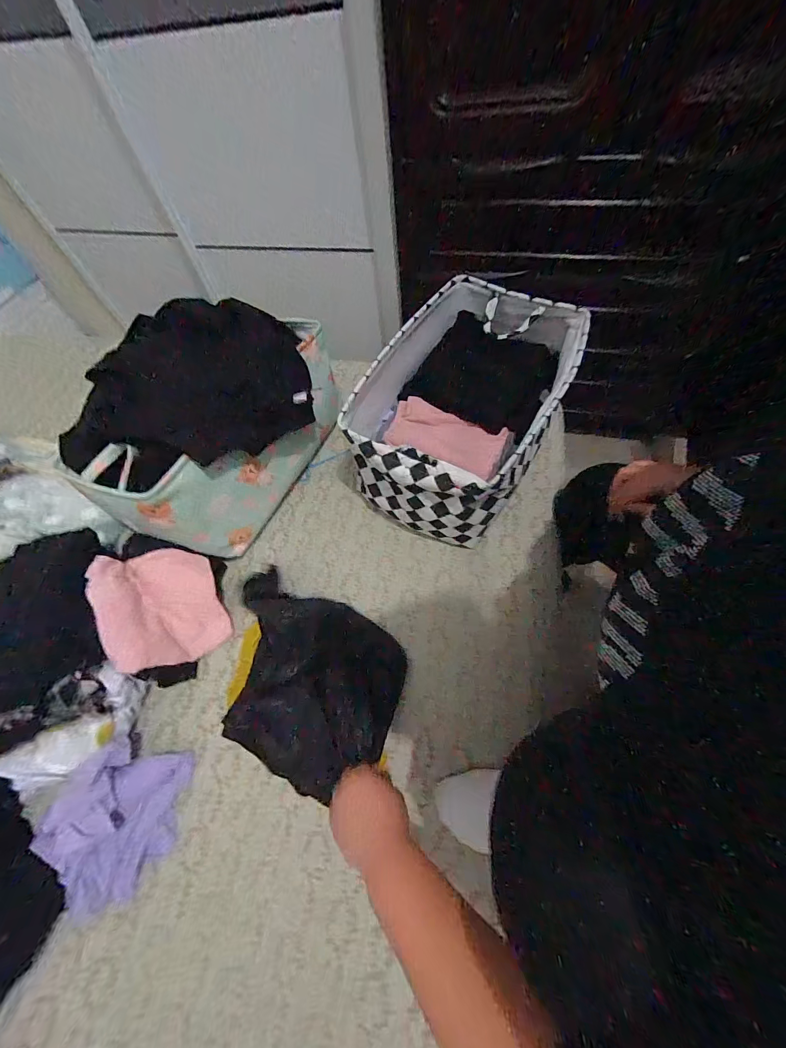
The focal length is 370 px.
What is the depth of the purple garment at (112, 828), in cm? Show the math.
Edge pixels: (192, 754), (66, 907)
Actual size ≈ 28.1 cm
Apparent size = √((192 − 66)² + (907 − 754)²) = 198 px
Distance = focal length × actual size / apparent size = 370 × 28.1 / 198 = 52.5 cm
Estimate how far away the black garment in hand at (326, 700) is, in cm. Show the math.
Edge pixels: (242, 587), (407, 676)
Actual size ≈ 29.7 cm
Apparent size = √((407 − 242)² + (676 − 587)²) = 187 px
Distance = focal length × actual size / apparent size = 370 × 29.7 / 187 = 58.8 cm
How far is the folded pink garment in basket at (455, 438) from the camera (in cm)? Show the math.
Edge pixels: (393, 416), (505, 459)
Actual size ≈ 25.1 cm
Apparent size = √((505 − 393)² + (459 − 416)²) = 120 px
Distance = focal length × actual size / apparent size = 370 × 25.1 / 120 = 77.4 cm
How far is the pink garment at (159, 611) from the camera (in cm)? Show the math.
Edge pixels: (97, 632), (224, 605)
Actual size ≈ 22.4 cm
Apparent size = √((224 − 97)² + (632 − 605)²) = 130 px
Distance = focal length × actual size / apparent size = 370 × 22.4 / 130 = 63.8 cm
